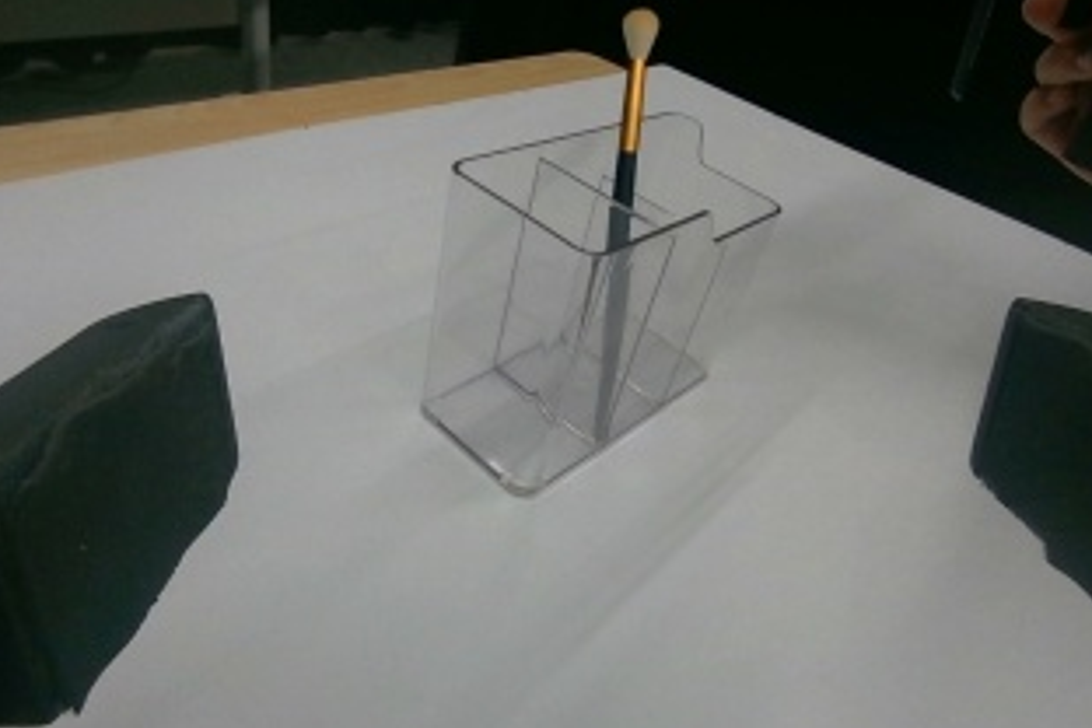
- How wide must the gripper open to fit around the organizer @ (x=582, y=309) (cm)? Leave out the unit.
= 15.7
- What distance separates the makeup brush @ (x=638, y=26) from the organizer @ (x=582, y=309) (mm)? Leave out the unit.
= 128
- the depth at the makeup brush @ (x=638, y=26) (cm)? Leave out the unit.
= 28.2
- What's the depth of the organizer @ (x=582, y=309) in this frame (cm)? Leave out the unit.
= 21.9
